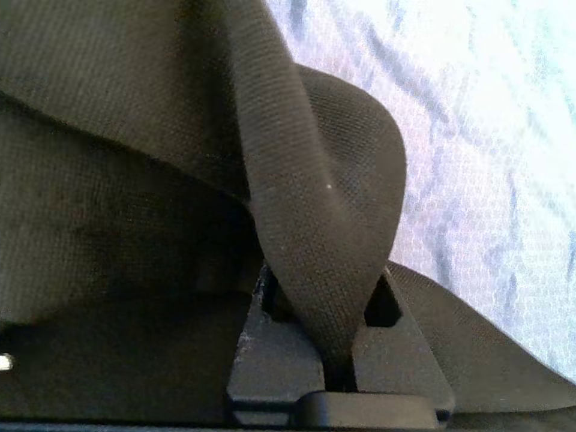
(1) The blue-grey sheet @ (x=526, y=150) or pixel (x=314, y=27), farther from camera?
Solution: the blue-grey sheet @ (x=526, y=150)
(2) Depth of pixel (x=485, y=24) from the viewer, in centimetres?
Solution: 29.7 cm
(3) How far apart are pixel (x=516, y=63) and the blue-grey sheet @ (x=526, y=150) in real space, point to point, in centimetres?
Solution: 7.6 cm
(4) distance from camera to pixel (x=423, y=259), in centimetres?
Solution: 22.0 cm
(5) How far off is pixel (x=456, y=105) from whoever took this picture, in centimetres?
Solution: 26.2 cm
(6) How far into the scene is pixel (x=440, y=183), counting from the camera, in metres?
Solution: 0.240 m
